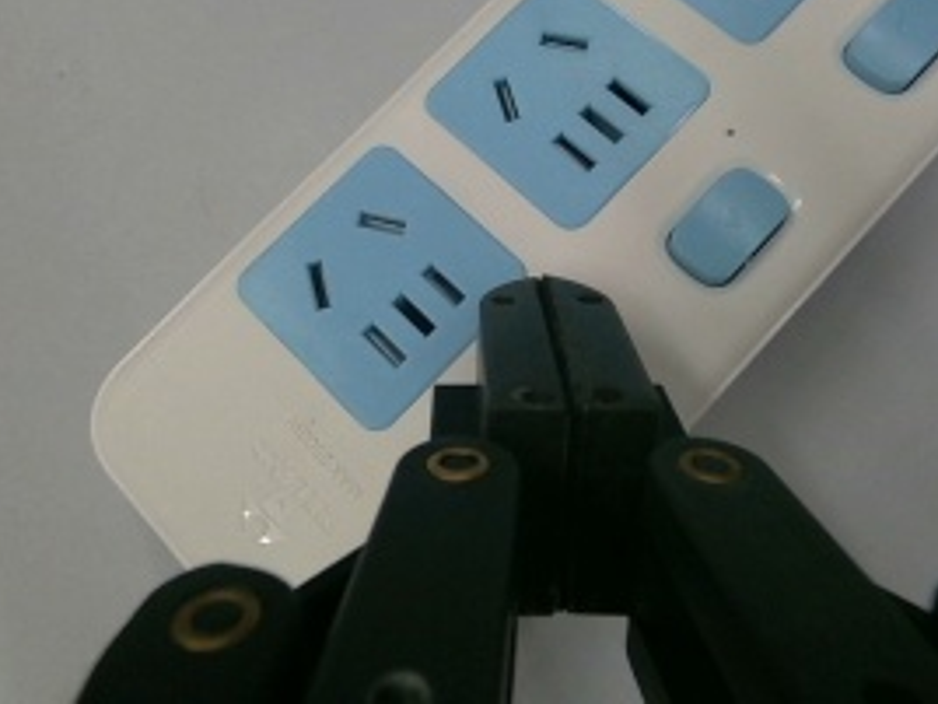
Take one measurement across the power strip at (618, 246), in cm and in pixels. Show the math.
True size: about 6.8 cm
Edge pixels: (434, 56), (735, 368)
Size in the image = sqrt((735 - 434)^2 + (368 - 56)^2) = 434 px
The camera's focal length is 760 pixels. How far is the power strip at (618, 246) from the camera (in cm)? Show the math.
Distance from the camera = focal length * true size / size in the image = 760 * 6.8 / 434 = 11.9 cm
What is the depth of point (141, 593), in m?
0.138
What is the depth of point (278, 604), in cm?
5.7
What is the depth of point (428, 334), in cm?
11.3
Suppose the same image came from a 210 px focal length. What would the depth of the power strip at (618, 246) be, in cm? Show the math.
Distance from the camera = focal length * true size / size in the image = 210 * 6.8 / 434 = 3.3 cm
